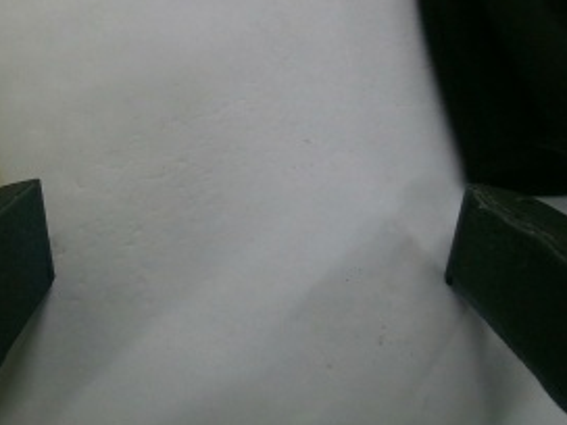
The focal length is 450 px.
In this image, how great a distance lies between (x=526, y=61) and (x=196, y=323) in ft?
0.361

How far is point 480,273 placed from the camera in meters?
0.087

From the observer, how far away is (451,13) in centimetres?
14.1

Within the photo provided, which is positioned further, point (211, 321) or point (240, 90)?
point (240, 90)

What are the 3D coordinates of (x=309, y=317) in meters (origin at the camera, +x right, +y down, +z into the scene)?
(0.005, 0.022, 0.096)

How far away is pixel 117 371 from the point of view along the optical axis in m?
0.085

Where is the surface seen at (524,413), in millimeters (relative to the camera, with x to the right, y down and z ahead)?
(46, 39, 94)

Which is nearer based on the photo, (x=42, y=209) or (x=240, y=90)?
(x=42, y=209)

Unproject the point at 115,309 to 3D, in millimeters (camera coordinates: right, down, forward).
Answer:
(-35, 20, 90)

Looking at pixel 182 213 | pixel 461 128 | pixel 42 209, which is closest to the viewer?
pixel 42 209

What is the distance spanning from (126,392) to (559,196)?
0.355 feet

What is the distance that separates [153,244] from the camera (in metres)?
0.097

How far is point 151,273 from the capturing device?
95mm

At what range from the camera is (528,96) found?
0.418 feet

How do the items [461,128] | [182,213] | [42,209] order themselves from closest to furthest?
[42,209]
[182,213]
[461,128]

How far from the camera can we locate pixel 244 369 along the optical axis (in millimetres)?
89

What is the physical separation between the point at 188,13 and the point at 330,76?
0.045 meters

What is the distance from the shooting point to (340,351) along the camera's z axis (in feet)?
0.308

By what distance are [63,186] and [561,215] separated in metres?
0.099

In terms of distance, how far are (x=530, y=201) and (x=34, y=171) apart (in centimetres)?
10.4

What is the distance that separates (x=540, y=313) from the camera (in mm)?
74

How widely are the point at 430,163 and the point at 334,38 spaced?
0.149 ft

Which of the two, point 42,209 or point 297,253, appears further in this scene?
point 297,253
